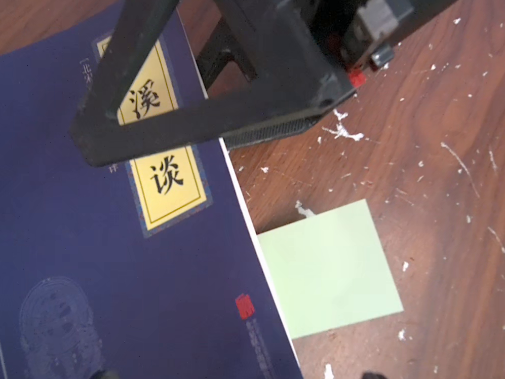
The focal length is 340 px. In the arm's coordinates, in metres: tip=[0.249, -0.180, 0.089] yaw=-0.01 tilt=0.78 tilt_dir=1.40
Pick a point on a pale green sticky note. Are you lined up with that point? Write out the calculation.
Pale green sticky note: pixel (329, 272)
Going straight down, the gripper lands at: (224, 348)
Offset right in the picture ~ 0.062 m
Offset up in the picture ~ 0.029 m
Picture right, in the arm's axes = (cos(yaw), sin(yaw)) = (cos(-0.01), sin(-0.01)) = (1.000, -0.010)
Picture up, in the arm's axes = (-sin(yaw), cos(yaw)) = (0.010, 1.000)
Move = offset right * picture right + offset up * picture up = 0.062 * (1.000, -0.010) + 0.029 * (0.010, 1.000) = (0.062, 0.028) m
Target = tip + move = (0.249, -0.180) + (0.062, 0.028) = (0.311, -0.152) m
Distance to move = sqrt(0.062**2 + 0.028**2) = 0.068 m
Lined up (within 0.02 m)? 0.068 >= 0.02, so no
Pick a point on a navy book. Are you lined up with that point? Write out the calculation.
Navy book: pixel (80, 235)
Going straight down, the gripper lands at: (224, 348)
Offset right in the picture ~ -0.064 m
Offset up in the picture ~ 0.043 m
Picture right, in the arm's axes = (cos(yaw), sin(yaw)) = (cos(-0.01), sin(-0.01)) = (1.000, -0.010)
Picture up, in the arm's axes = (-sin(yaw), cos(yaw)) = (0.010, 1.000)
Move = offset right * picture right + offset up * picture up = -0.064 * (1.000, -0.010) + 0.043 * (0.010, 1.000) = (-0.064, 0.044) m
Target = tip + move = (0.249, -0.180) + (-0.064, 0.044) = (0.185, -0.136) m
Distance to move = sqrt((-0.064)**2 + 0.044**2) = 0.078 m
Lined up (within 0.02 m)? 0.078 >= 0.02, so no
